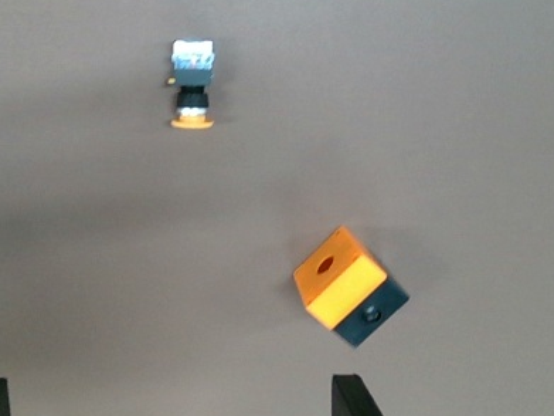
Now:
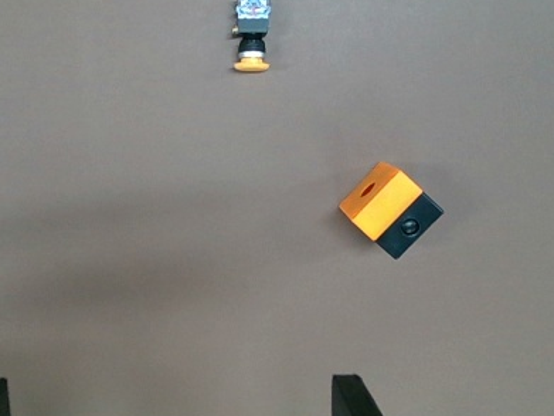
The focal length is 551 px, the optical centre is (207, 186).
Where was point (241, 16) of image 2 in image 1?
[179, 66]
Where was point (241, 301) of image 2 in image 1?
[184, 373]
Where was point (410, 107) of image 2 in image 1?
[375, 166]
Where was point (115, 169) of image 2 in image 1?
[35, 235]
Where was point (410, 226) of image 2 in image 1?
[371, 313]
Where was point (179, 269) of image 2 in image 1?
[114, 340]
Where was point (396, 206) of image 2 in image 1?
[356, 293]
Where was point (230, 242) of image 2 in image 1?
[170, 312]
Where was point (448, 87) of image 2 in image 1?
[420, 143]
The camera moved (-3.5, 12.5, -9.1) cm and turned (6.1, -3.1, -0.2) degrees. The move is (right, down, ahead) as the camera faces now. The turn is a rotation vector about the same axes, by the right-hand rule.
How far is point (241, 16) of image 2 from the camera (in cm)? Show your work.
Same point in image 1: (179, 66)
Lens distortion: small
Without the rotation = (179, 66) rotated by (-6.1, 3.1, 0.2) degrees = (209, 126)
Parallax in y = 126 - 16 = 110 px
Pixels from centre = 126 - 186 = -60 px
Depth = (focal length * move down - pixels from centre * move ahead) / parallax = (551 * 12.5 - (-60) * (-9.1)) / 110 = (6887.5 - 546) / 110 = 6341.5 / 110 = 57.6 cm
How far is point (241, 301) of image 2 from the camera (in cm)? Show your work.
Same point in image 1: (184, 373)
Lens distortion: small
Without the rotation = (184, 373) rotated by (-6.1, 3.1, 0.2) degrees = (213, 441)
Parallax in y = 441 - 301 = 140 px
Pixels from centre = 441 - 186 = 255 px
Depth = (focal length * move down - pixels from centre * move ahead) / parallax = (551 * 12.5 - 255 * (-9.1)) / 140 = (6887.5 - (-2320.5)) / 140 = 9208 / 140 = 65.8 cm
